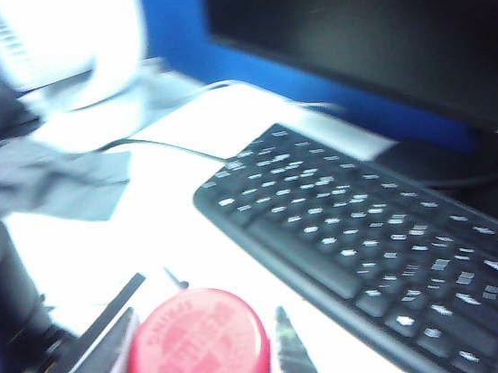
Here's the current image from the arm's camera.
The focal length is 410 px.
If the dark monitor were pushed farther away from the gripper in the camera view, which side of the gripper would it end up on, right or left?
Right.
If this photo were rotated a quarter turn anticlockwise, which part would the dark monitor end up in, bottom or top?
Top.
